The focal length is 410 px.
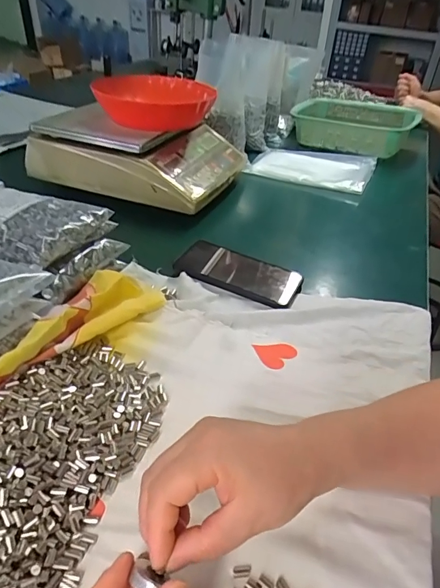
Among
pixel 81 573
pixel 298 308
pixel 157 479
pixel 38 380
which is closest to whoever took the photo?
pixel 157 479

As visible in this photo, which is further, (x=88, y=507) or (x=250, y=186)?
(x=250, y=186)

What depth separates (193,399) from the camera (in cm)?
38.1

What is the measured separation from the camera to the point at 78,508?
0.288 metres

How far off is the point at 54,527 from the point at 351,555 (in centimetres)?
20.6

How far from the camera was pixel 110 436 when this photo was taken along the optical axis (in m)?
0.338

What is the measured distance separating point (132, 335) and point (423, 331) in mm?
337

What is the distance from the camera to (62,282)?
0.448 m

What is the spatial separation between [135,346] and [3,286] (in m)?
0.135

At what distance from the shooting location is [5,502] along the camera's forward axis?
27.4 cm

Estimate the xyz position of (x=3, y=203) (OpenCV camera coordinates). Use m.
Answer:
(-0.236, -0.097, 0.464)

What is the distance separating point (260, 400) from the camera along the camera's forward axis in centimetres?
38.4

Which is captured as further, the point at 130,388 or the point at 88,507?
the point at 130,388

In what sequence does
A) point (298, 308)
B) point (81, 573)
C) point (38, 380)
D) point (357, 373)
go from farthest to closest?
point (298, 308), point (357, 373), point (38, 380), point (81, 573)

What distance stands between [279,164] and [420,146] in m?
0.602

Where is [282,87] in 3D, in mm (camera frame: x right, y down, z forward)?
(165, -535, 1104)

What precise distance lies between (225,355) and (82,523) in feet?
0.669

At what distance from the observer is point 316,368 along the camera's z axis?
42.1cm

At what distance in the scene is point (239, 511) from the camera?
0.214m

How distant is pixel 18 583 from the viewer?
248mm

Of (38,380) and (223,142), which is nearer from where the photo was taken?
(38,380)

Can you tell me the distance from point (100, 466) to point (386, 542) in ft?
0.725

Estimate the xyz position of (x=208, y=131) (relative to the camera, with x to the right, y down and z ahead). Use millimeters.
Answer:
(-22, -315, 828)
